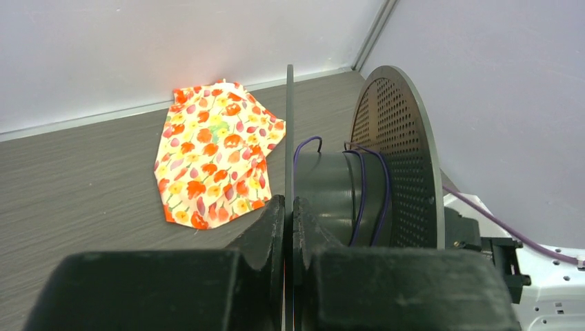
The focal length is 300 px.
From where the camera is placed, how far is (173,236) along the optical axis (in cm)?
57.1

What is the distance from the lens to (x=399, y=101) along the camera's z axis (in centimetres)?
16.4

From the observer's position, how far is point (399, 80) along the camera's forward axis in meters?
0.17

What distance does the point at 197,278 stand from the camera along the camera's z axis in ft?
0.10

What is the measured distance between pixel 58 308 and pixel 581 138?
84.6 cm

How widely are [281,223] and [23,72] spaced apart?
69.0 centimetres

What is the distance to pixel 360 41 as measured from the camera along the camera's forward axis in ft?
3.17

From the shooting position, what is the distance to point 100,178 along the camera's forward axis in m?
0.60

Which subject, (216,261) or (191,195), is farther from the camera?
(191,195)

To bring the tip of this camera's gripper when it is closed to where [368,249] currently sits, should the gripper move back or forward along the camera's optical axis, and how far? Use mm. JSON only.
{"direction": "back", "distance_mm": 116}

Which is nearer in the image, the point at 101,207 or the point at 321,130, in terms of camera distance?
the point at 101,207

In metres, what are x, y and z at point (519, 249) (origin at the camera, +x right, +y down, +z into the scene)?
(0.287, 0.104, 0.371)

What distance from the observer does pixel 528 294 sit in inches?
13.90

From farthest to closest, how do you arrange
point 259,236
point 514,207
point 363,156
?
point 514,207 > point 363,156 > point 259,236

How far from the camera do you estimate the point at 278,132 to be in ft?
2.45

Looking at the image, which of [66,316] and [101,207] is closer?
[66,316]

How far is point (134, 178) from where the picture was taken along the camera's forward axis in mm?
616

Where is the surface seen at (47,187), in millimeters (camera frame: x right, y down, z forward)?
(-466, 38, 563)

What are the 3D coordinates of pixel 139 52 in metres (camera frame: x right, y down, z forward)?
(-0.324, -0.243, 0.627)

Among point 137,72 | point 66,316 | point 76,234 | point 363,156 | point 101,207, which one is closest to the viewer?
point 66,316

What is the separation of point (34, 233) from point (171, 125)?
1.066ft

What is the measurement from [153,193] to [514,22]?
85.4cm

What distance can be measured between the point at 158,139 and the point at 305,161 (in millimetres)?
589

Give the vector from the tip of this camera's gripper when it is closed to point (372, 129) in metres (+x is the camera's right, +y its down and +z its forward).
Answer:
(0.057, -0.043, 0.054)

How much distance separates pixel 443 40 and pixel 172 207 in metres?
0.78

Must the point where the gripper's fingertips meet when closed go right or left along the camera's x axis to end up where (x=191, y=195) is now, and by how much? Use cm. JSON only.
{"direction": "left", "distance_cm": 19.6}

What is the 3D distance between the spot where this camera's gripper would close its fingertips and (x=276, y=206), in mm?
25
